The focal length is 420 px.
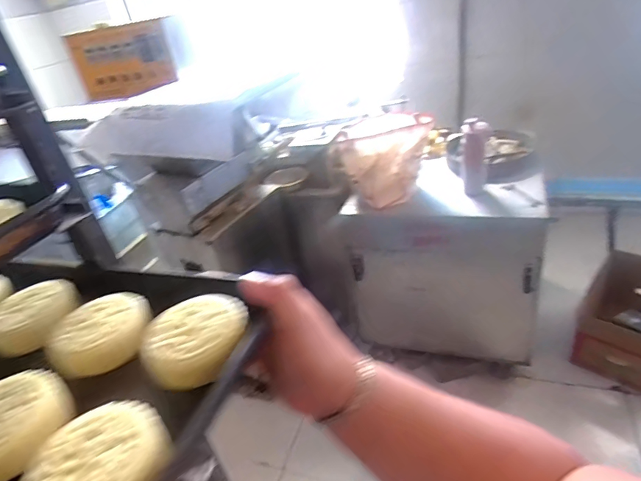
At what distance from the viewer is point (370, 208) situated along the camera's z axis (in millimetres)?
1620

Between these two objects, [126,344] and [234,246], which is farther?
[234,246]

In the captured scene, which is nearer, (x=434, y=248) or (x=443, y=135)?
(x=434, y=248)

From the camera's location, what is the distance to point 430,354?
73.60 inches

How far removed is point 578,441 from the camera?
166.7cm

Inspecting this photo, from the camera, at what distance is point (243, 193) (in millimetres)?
1623

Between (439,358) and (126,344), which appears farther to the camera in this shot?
(439,358)

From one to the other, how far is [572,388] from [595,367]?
5.06 inches

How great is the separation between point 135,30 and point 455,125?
6.346 feet

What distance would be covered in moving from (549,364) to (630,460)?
40.6 centimetres

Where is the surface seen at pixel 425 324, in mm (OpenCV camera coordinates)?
(451, 359, 1799)

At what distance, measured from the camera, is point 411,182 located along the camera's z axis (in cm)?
159.1

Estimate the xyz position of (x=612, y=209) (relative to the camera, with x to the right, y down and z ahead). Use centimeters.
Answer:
(139.6, -14.8, 201.2)

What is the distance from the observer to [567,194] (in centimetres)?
210.5

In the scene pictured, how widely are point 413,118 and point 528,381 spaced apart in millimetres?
1203

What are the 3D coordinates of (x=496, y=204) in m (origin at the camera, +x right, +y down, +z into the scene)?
(0.645, -0.132, 1.543)

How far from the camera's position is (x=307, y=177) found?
181.7cm

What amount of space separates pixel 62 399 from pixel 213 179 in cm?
124.5

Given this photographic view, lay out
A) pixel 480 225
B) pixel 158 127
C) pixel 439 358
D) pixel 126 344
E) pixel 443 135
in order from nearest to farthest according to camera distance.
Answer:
pixel 126 344
pixel 158 127
pixel 480 225
pixel 439 358
pixel 443 135

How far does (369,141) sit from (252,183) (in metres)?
0.50

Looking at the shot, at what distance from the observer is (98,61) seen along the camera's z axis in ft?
5.51

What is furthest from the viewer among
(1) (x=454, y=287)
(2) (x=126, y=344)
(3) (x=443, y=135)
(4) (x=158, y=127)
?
(3) (x=443, y=135)

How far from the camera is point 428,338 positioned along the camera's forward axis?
1824 mm
